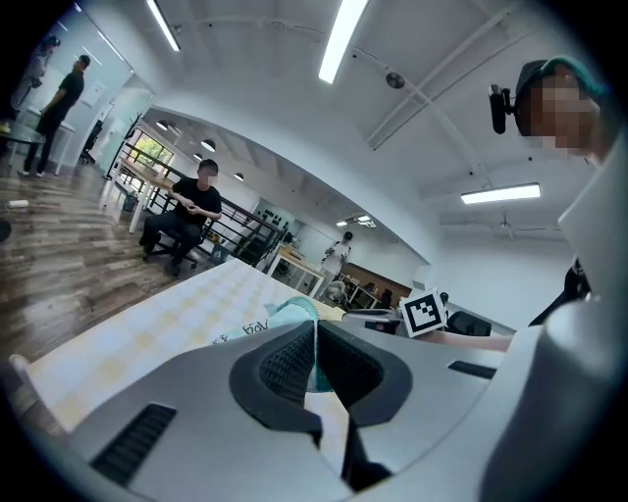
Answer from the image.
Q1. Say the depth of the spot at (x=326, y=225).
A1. ~17.1 ft.

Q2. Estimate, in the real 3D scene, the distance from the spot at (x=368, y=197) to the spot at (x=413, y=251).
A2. ~5.8 ft.

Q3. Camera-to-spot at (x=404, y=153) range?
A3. ~7.9 ft.

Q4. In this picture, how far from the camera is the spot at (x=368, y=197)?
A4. ~9.1 ft.

